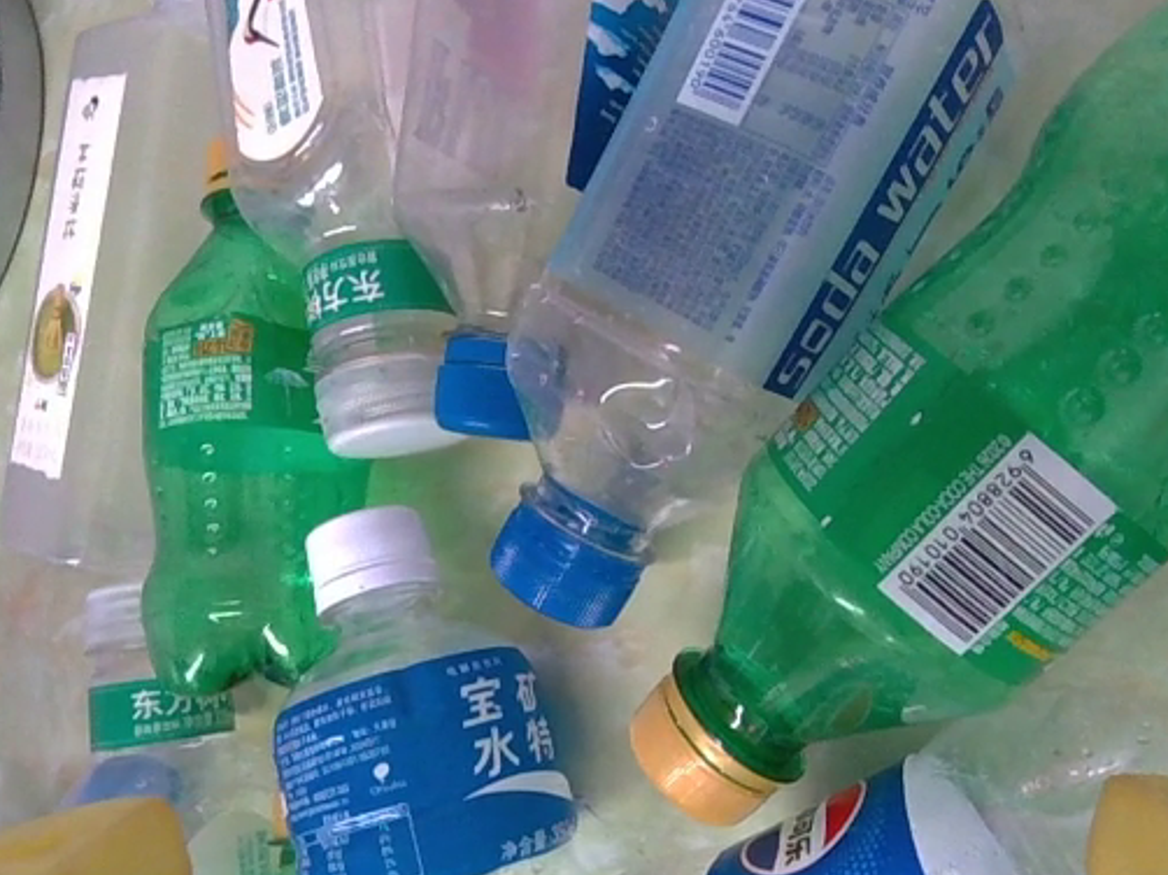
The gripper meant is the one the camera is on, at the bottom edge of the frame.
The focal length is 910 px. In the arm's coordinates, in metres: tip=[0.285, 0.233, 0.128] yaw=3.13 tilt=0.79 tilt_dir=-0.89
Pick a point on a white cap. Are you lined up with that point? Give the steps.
White cap: at (361, 552)
Where the gripper would land if lowered vertically: (876, 736)
Gap right in the picture ≈ -0.119 m
Gap up in the picture ≈ 0.039 m
Picture right, in the arm's axes = (cos(yaw), sin(yaw)) = (cos(3.13), sin(3.13)) = (-1.000, 0.012)
Picture up, in the arm's axes = (-sin(yaw), cos(yaw)) = (-0.012, -1.000)
Move = gap right · picture right + gap up · picture up = -0.119 · (-1.000, 0.012) + 0.039 · (-0.012, -1.000) = (0.119, -0.040) m
Goal = tip + move = (0.285, 0.233) + (0.119, -0.040) = (0.404, 0.193) m
Distance to move = √(0.119² + (-0.040)²) = 0.126 m
Lined up (within 0.02 m)? 0.126 ≥ 0.02, so no
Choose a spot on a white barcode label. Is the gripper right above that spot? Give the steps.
White barcode label: at (1034, 510)
Where the gripper would land if lowered vertically: (876, 736)
Gap right in the picture ≈ 0.032 m
Gap up in the picture ≈ 0.035 m
Picture right, in the arm's axes = (cos(yaw), sin(yaw)) = (cos(3.13), sin(3.13)) = (-1.000, 0.012)
Picture up, in the arm's axes = (-sin(yaw), cos(yaw)) = (-0.012, -1.000)
Move = gap right · picture right + gap up · picture up = 0.032 · (-1.000, 0.012) + 0.035 · (-0.012, -1.000) = (-0.032, -0.035) m
Goal = tip + move = (0.285, 0.233) + (-0.032, -0.035) = (0.253, 0.198) m
Distance to move = √((-0.032)² + (-0.035)²) = 0.047 m
Lined up (within 0.02 m)? 0.047 ≥ 0.02, so no
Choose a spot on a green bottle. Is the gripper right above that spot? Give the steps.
Green bottle: at (1038, 424)
Where the gripper would land if lowered vertically: (876, 736)
Gap right in the picture ≈ 0.033 m
Gap up in the picture ≈ 0.047 m
Picture right, in the arm's axes = (cos(yaw), sin(yaw)) = (cos(3.13), sin(3.13)) = (-1.000, 0.012)
Picture up, in the arm's axes = (-sin(yaw), cos(yaw)) = (-0.012, -1.000)
Move = gap right · picture right + gap up · picture up = 0.033 · (-1.000, 0.012) + 0.047 · (-0.012, -1.000) = (-0.034, -0.047) m
Goal = tip + move = (0.285, 0.233) + (-0.034, -0.047) = (0.251, 0.186) m
Distance to move = √((-0.034)² + (-0.047)²) = 0.058 m
Lined up (within 0.02 m)? 0.058 ≥ 0.02, so no
